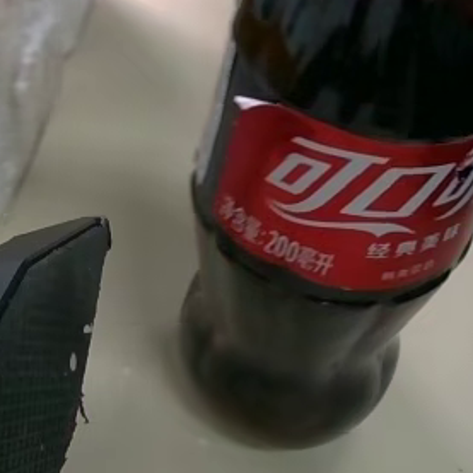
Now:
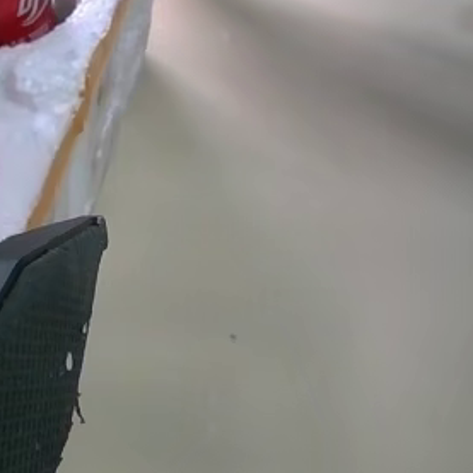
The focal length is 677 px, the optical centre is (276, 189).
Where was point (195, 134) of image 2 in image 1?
[170, 74]
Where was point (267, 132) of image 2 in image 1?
hidden
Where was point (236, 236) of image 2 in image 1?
hidden
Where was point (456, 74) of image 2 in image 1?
out of view
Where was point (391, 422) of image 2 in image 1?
out of view
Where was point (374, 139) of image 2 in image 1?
hidden
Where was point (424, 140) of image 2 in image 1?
hidden
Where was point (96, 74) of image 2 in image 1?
out of view
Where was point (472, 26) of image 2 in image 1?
out of view
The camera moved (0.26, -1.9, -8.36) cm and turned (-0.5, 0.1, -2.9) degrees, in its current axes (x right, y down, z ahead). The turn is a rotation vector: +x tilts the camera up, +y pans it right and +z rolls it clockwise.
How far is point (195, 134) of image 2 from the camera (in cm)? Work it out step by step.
In image 1: (170, 74)
Lens distortion: small
Corrected for the turn = (170, 74) rotated by (0.5, -0.1, 2.9) degrees = (175, 63)
Shift in y = 63 - 134 = -71 px
Pixels from centre = 63 - 189 = -126 px
Depth = (focal length * move down - pixels from centre * move ahead) / shift = (677 * (-1.9) - (-126) * (-8.36)) / (-71) = (-1286.3 - 1053.36) / (-71) = -2339.66 / (-71) = 33.0 cm
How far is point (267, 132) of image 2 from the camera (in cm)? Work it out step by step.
In image 1: hidden, so can't triangulate
Depth ≈ 33.9 cm
